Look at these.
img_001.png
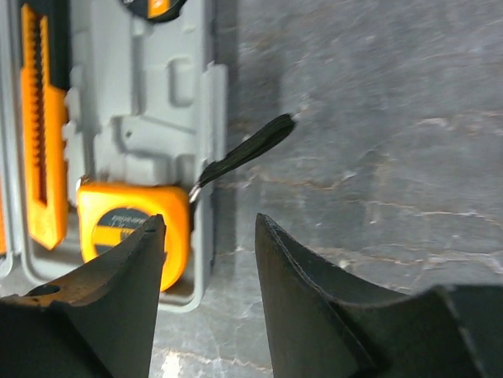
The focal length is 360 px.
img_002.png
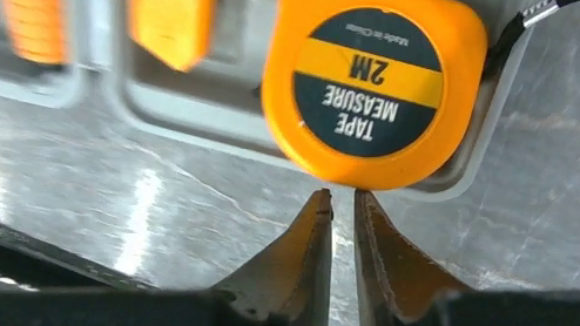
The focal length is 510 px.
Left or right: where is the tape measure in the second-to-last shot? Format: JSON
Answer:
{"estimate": "left"}
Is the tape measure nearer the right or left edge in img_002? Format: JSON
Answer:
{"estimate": "right"}
